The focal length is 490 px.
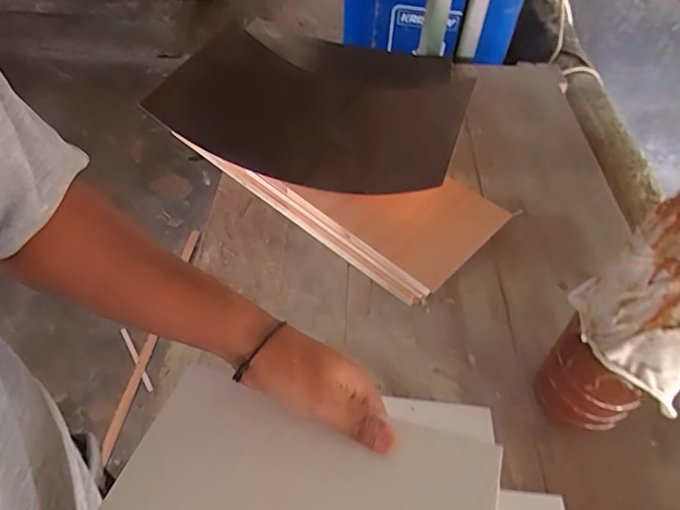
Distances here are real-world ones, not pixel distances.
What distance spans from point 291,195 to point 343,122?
166 millimetres

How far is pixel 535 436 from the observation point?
1.629 feet

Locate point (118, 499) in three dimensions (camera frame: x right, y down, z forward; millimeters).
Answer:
(-153, 169, 335)

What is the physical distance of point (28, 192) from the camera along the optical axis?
0.316 meters

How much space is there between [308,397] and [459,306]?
34.1 centimetres

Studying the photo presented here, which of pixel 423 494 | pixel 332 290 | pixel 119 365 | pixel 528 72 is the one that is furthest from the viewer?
pixel 119 365

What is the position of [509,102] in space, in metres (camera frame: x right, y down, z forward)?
(0.325, -0.293, 0.934)

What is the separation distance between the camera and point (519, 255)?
2.161 ft

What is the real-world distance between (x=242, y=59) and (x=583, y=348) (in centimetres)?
60.7

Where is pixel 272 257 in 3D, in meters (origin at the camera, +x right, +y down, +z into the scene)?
(-0.088, 0.004, 0.637)

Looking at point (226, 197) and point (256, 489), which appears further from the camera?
point (226, 197)

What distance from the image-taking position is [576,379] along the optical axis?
1.431ft

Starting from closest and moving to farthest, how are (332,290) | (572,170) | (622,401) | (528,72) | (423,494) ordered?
(423,494) < (622,401) < (332,290) < (572,170) < (528,72)

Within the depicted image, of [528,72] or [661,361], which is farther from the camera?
[528,72]

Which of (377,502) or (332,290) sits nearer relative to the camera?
(377,502)

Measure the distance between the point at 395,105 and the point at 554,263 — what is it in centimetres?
31.8

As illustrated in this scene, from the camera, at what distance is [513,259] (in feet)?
2.146

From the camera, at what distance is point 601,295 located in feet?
1.231

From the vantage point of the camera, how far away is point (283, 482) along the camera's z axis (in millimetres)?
351

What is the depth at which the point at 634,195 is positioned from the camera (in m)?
1.175

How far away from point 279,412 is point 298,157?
0.387 m

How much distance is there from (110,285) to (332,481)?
212mm

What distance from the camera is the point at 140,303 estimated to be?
345 mm
